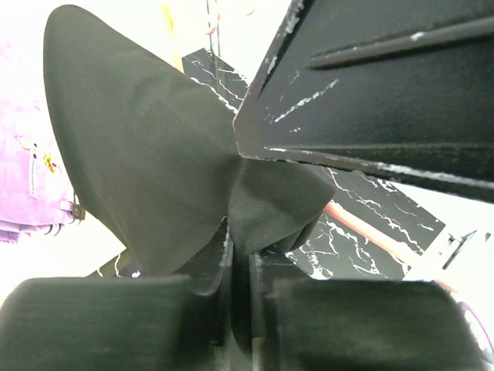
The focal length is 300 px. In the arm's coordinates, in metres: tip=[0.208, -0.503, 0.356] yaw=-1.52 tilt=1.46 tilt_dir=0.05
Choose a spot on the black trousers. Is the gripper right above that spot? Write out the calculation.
Black trousers: at (139, 139)
Where the gripper would land: (244, 227)
Gap right in the image ≈ -0.061 m
Gap up in the image ≈ 0.053 m
Image right, in the arm's axes = (cos(yaw), sin(yaw)) = (cos(-1.52), sin(-1.52)) = (0.051, -0.999)
Image up, in the arm's axes = (-sin(yaw), cos(yaw)) = (0.999, 0.051)
Move = gap right × image right + gap up × image up = -0.061 × (0.051, -0.999) + 0.053 × (0.999, 0.051) = (0.050, 0.064) m
Goal = tip + move = (0.208, -0.503) + (0.050, 0.064) = (0.258, -0.439) m
Distance to move = √(0.050² + 0.064²) = 0.081 m
Lined up (within 0.02 m)? 0.081 ≥ 0.02, so no
